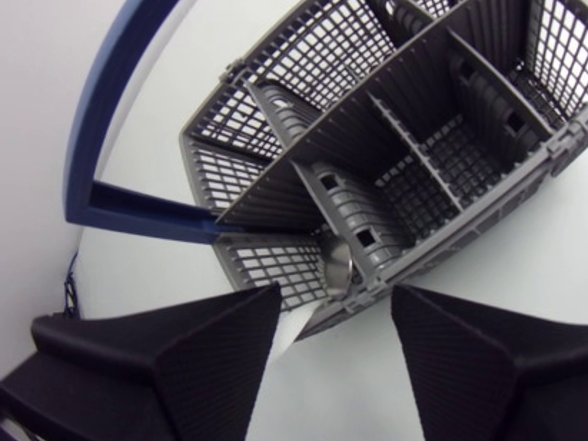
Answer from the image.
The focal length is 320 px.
Prompt: quick check: the spot at pixel [407, 427] or the spot at pixel [180, 281] closer to cam?
Response: The spot at pixel [407, 427]

Prompt: quick check: the spot at pixel [581, 269] or the spot at pixel [266, 22] closer to cam?
Response: The spot at pixel [581, 269]

Prompt: quick check: the spot at pixel [112, 16] or the spot at pixel [488, 72] closer to cam?
Response: The spot at pixel [488, 72]

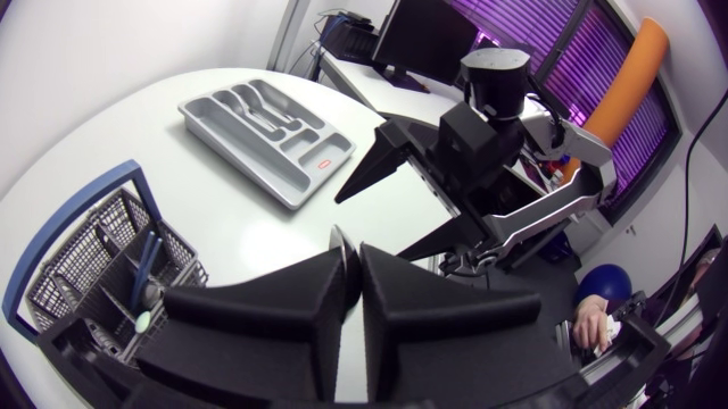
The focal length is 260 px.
Prompt: quick check: the spot at pixel [404, 207] or the spot at pixel [480, 325] closer to cam?
Response: The spot at pixel [480, 325]

Prompt: quick check: the spot at pixel [373, 99] or the spot at pixel [207, 151] closer to cam?
Response: The spot at pixel [207, 151]

Prompt: quick check: the spot at pixel [489, 138] or the spot at pixel [168, 118] closer to cam?
Response: The spot at pixel [489, 138]

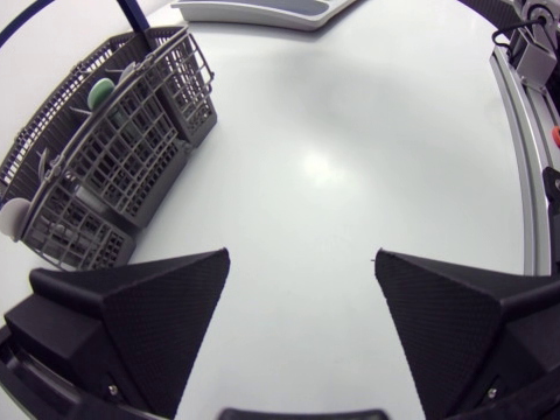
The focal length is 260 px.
Prompt: quick check: the spot at pixel [424, 107] or the spot at pixel [233, 251] closer to cam?
Response: The spot at pixel [233, 251]

Prompt: quick check: the spot at pixel [284, 207] or the spot at pixel [490, 64] closer to cam?
Response: The spot at pixel [284, 207]

Prompt: quick check: the spot at pixel [92, 149] or the spot at pixel [488, 85] closer to cam?
Response: The spot at pixel [92, 149]

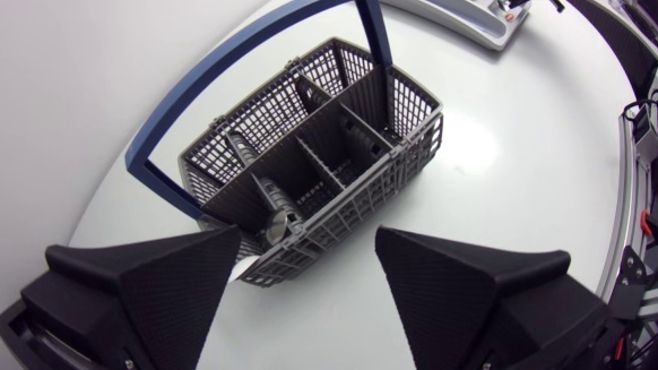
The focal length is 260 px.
Prompt: quick check: the spot at pixel [157, 5] or the spot at pixel [439, 278] closer to cam?
Response: The spot at pixel [439, 278]

Prompt: quick check: the spot at pixel [124, 285] or the spot at pixel [355, 161] closer to cam?
Response: The spot at pixel [124, 285]

Prompt: quick check: the spot at pixel [208, 152] or the spot at pixel [326, 188] closer to cam?
Response: The spot at pixel [208, 152]

